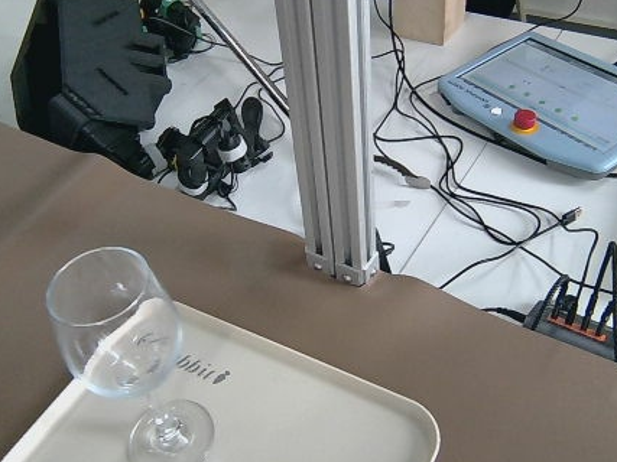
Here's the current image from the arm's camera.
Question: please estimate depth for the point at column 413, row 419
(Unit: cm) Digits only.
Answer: 53.6

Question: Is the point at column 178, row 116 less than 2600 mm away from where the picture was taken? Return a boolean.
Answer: true

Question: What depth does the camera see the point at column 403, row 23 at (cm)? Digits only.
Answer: 113.9

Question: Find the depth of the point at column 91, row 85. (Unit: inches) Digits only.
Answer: 35.0

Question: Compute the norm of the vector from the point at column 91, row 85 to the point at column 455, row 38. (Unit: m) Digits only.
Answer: 0.613

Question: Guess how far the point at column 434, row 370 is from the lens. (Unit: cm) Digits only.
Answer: 56.9

